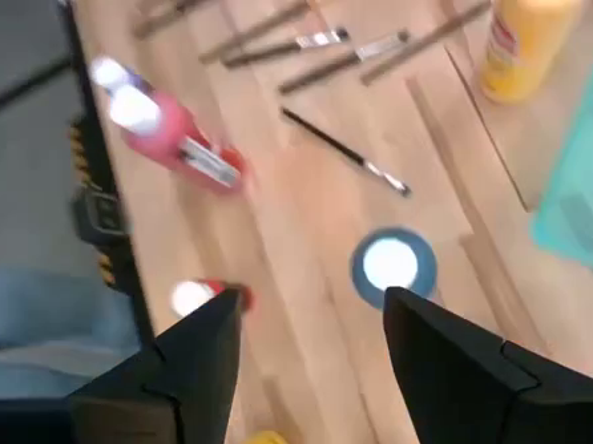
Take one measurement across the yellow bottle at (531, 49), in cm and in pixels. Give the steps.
Physical size ≈ 4.6 cm
Edges: (489, 40), (555, 54)
Apparent size = sqrt((555 - 489)^2 + (54 - 40)^2) = 67 px
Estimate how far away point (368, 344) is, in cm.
37.9
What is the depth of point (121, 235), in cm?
45.0
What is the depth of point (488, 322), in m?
0.354
